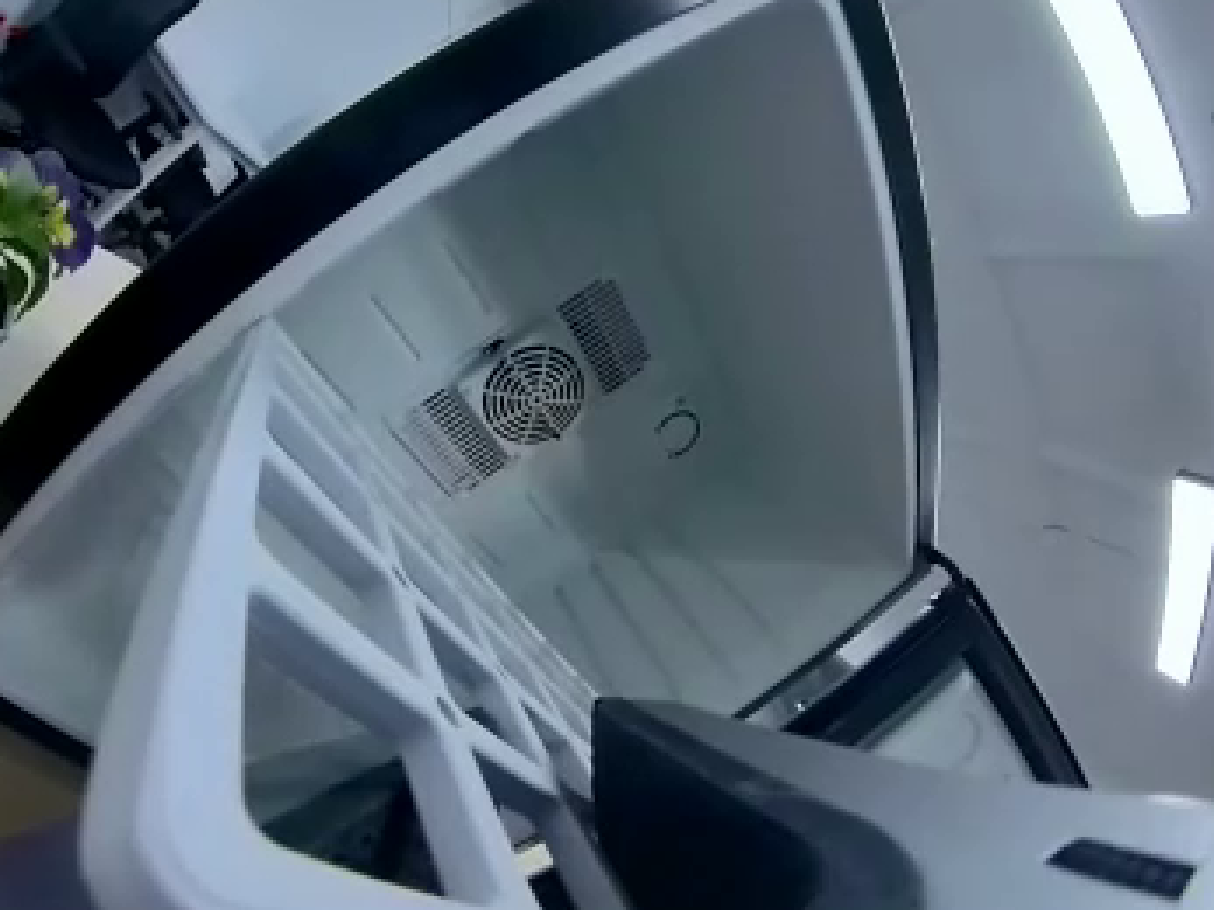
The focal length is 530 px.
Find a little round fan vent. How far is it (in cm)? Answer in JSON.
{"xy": [530, 397], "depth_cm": 39.7}
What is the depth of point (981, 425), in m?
2.97
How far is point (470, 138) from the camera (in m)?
0.13
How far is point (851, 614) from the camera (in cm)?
33.5
